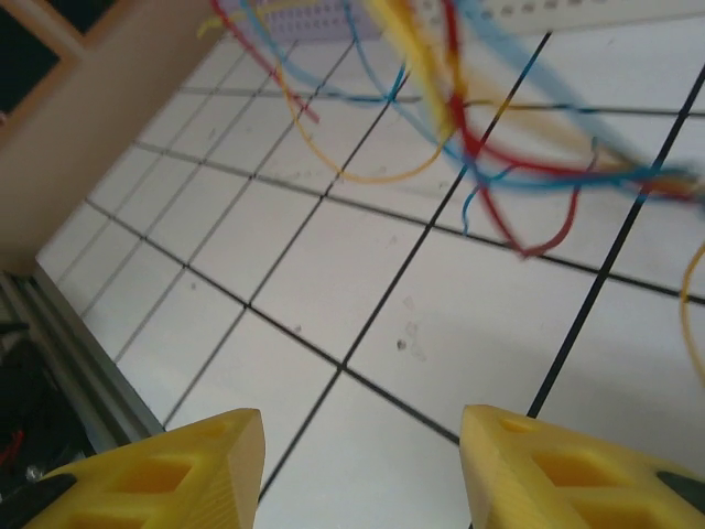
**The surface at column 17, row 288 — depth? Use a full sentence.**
The surface at column 17, row 288 lies at roughly 0.555 metres from the camera.

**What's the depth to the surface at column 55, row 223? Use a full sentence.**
The photo places the surface at column 55, row 223 at a depth of 0.622 metres.

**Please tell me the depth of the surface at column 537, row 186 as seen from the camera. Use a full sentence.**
The surface at column 537, row 186 sits 0.243 metres from the camera.

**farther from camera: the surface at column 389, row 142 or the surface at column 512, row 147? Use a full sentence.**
Comparing the surface at column 512, row 147 and the surface at column 389, row 142, the more distant object is the surface at column 389, row 142.

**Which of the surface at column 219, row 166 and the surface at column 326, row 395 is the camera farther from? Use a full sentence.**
Depth comparison of the surface at column 219, row 166 and the surface at column 326, row 395: the farther is the surface at column 219, row 166.

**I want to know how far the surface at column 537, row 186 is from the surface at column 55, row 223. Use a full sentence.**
The surface at column 537, row 186 and the surface at column 55, row 223 are 0.653 metres apart.

